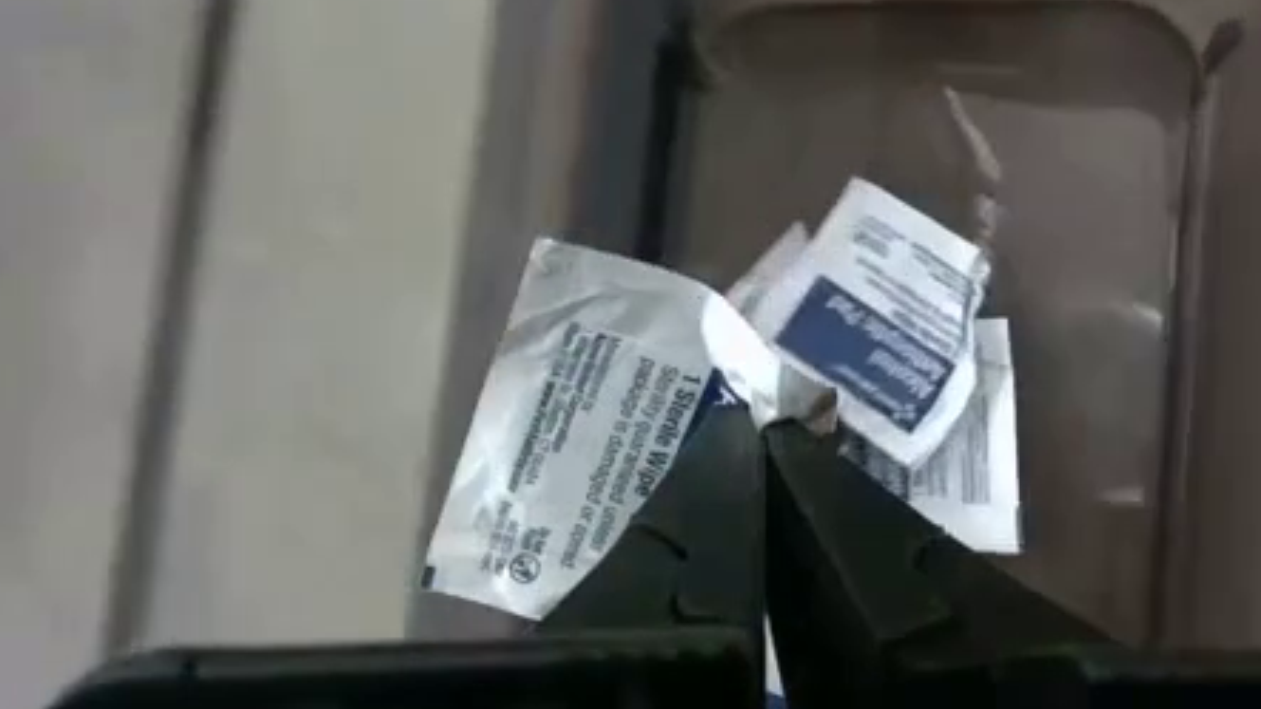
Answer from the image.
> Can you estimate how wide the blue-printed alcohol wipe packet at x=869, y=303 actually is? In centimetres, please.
4.8 centimetres
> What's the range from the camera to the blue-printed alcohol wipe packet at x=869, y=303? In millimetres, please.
208 millimetres
